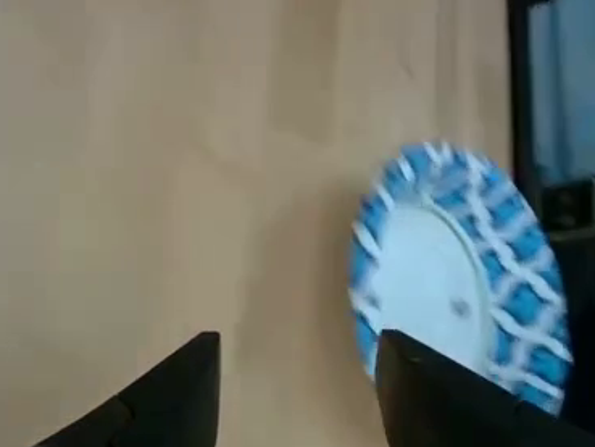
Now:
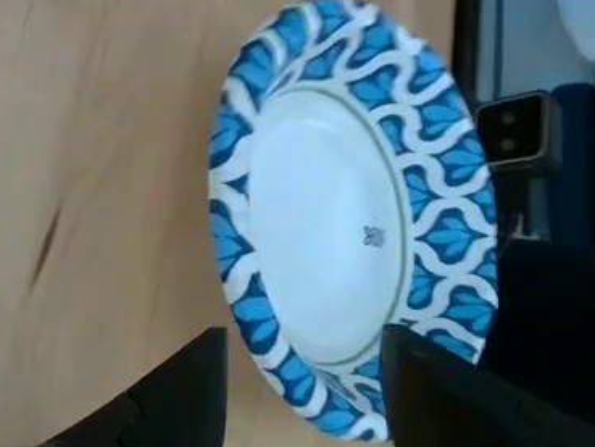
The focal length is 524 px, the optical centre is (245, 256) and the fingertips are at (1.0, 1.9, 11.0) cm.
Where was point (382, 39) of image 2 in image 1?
[458, 168]
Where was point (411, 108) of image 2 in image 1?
[484, 209]
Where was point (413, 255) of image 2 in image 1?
[493, 320]
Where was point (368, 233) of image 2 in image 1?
[456, 307]
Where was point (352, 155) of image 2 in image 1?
[437, 245]
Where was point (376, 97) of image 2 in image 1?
[455, 203]
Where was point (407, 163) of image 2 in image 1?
[482, 249]
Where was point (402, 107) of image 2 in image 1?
[476, 208]
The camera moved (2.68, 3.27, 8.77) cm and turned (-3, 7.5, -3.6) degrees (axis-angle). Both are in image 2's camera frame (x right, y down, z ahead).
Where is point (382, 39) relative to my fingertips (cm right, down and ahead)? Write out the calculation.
Same point in image 1: (458, 168)
Lens distortion: small
Corrected for the turn = (458, 168) rotated by (3, -7.5, 3.6) degrees = (389, 155)
Shift in y = 155 - 39 = 116 px
Pixels from centre = 155 - 256 = -101 px
Depth = (focal length * move down - pixels from centre * move ahead) / shift = (524 * 3.27 - (-101) * 8.77) / 116 = (1713.48 - (-885.77)) / 116 = 2599.25 / 116 = 22.4 cm
Right of the camera = (x - centre x) * depth / focal length = (382 - 245) * 22.4 / 524 = 5.9 cm
Down from the camera = (y - centre y) * depth / focal length = (39 - 256) * 22.4 / 524 = -9.3 cm
From the fingertips = (right, down, depth) - fingertips = (5.9, -9.3, 22.4) - (1.0, 1.9, 11.0) = (4.9, -11.2, 11.4) cm
Would closing now pinch that exact spot? no
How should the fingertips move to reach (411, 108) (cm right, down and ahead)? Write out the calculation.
Same point in image 1: (484, 209)
Lens distortion: small
Corrected for the turn = (484, 209) rotated by (3, -7.5, 3.6) degrees = (410, 197)
Shift in y = 197 - 108 = 89 px
Pixels from centre = 197 - 256 = -59 px
Depth = (focal length * move down - pixels from centre * move ahead) / shift = (524 * 3.27 - (-59) * 8.77) / 89 = (1713.48 - (-517.43)) / 89 = 2230.91 / 89 = 25.1 cm
Right of the camera = (x - centre x) * depth / focal length = (411 - 245) * 25.1 / 524 = 8.0 cm
Down from the camera = (y - centre y) * depth / focal length = (108 - 256) * 25.1 / 524 = -7.1 cm
From the fingertips = (right, down, depth) - fingertips = (8.0, -7.1, 25.1) - (1.0, 1.9, 11.0) = (7.0, -9.0, 14.1) cm
Would closing now pinch that exact spot? no
